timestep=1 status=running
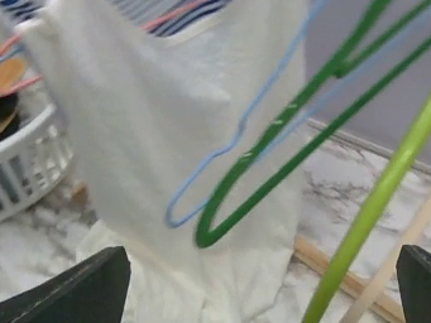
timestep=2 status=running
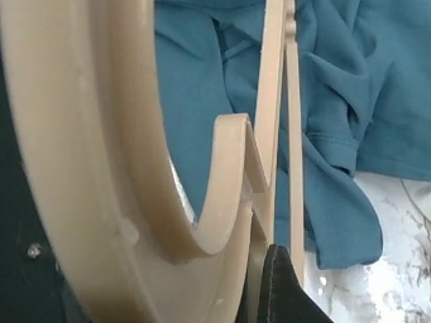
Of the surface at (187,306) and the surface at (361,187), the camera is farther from the surface at (361,187).
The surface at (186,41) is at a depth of 38 cm.
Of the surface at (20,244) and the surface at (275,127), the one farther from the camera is the surface at (20,244).
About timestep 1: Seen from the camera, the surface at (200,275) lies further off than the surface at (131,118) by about 15 cm.
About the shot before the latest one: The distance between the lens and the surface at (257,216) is 65 cm.
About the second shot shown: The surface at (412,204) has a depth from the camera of 35 cm.
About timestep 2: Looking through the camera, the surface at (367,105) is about 31 cm away.
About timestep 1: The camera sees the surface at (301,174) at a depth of 64 cm.
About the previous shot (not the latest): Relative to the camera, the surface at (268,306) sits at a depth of 64 cm.
